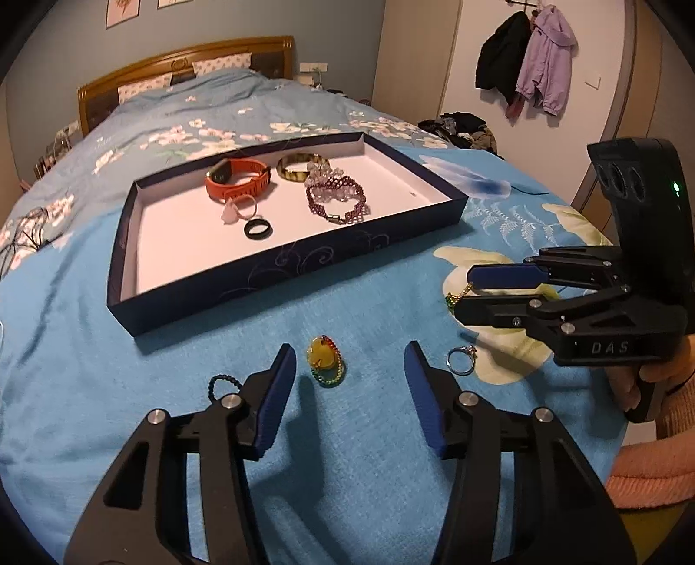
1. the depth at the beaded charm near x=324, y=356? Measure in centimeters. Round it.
13 cm
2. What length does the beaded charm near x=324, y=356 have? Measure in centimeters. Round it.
3 cm
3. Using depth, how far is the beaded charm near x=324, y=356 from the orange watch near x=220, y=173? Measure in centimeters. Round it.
22 cm
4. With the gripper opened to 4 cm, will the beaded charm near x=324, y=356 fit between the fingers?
yes
